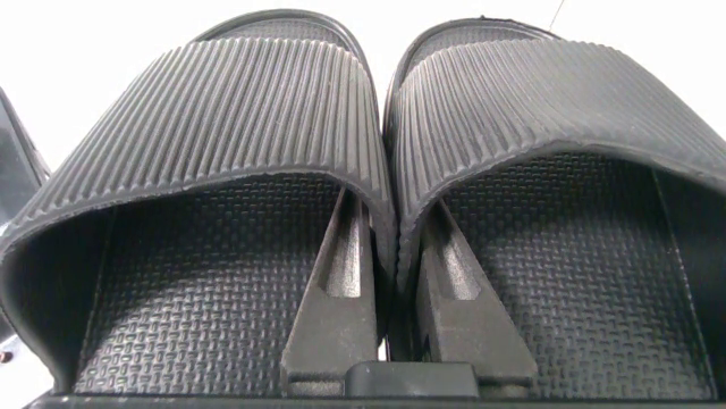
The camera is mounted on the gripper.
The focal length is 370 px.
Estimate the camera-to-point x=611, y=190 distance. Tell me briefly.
11.3 cm, roughly.
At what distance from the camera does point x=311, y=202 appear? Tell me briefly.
Looks like 11.3 cm.
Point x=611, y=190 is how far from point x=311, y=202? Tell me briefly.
Straight line: 9.2 cm.
